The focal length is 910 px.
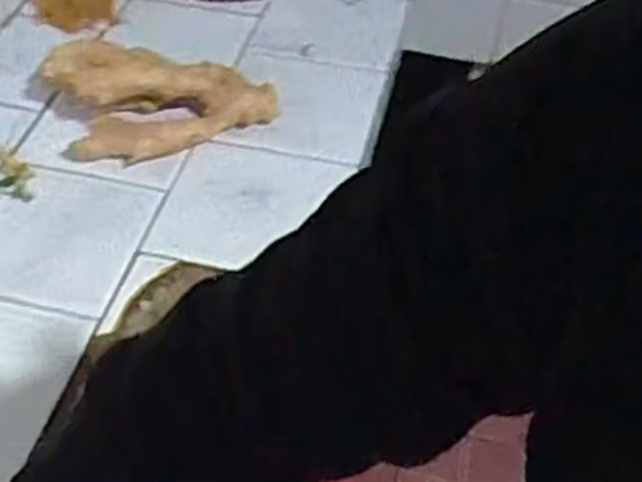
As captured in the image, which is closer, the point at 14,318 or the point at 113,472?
the point at 113,472

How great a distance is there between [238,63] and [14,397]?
0.380 meters

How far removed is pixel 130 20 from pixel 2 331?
40.4cm

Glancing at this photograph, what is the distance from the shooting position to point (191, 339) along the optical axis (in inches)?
14.06

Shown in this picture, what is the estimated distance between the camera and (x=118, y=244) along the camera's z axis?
28.30 inches

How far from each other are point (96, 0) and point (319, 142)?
343 millimetres

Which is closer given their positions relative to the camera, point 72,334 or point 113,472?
point 113,472

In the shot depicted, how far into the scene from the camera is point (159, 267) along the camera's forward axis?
0.701 meters

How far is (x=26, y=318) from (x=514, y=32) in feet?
2.686

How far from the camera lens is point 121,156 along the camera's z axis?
2.553 feet

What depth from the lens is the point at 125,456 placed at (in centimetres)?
37.8

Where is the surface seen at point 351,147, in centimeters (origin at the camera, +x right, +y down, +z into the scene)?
(2.6, -8.3, 81.5)

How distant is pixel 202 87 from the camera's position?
0.811m

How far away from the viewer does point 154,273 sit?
2.290 feet

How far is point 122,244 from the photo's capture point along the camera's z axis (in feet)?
2.361

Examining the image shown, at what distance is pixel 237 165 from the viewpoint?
2.541 ft

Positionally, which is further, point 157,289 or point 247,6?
point 247,6

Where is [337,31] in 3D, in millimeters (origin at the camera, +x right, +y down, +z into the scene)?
(16, -213, 930)

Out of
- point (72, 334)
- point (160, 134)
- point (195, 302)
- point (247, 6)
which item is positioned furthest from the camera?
point (247, 6)

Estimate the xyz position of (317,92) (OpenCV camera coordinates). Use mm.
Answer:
(-3, -137, 841)

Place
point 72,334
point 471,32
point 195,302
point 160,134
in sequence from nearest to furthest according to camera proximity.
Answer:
point 195,302, point 72,334, point 160,134, point 471,32

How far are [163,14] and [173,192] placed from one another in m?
0.281

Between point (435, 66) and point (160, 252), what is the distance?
0.607m
